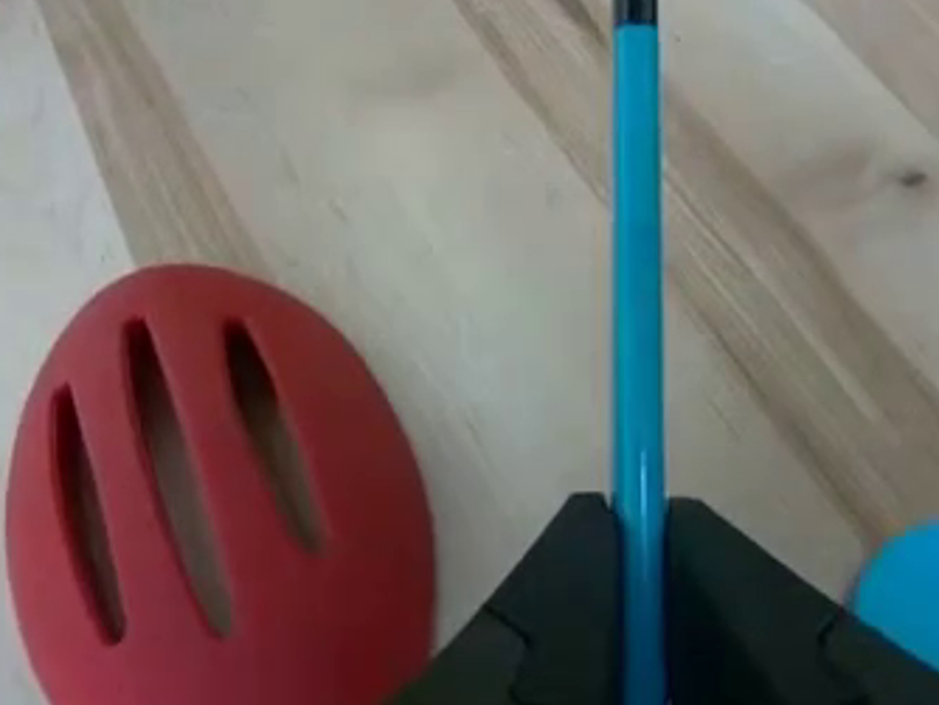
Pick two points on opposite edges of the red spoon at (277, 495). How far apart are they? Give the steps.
Actual span ≈ 5.5 cm
Edge pixels: (9, 495), (423, 495)
Span in the image = 423 - 9 = 414 px
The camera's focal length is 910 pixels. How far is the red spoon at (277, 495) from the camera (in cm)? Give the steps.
Distance = focal length × actual span / span in the image = 910 × 5.5 / 414 = 12.1 cm
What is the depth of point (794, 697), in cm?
6.2
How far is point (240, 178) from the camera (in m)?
0.155
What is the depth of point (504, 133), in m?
0.159
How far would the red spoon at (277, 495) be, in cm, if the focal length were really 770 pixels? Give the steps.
Distance = focal length × actual span / span in the image = 770 × 5.5 / 414 = 10.2 cm
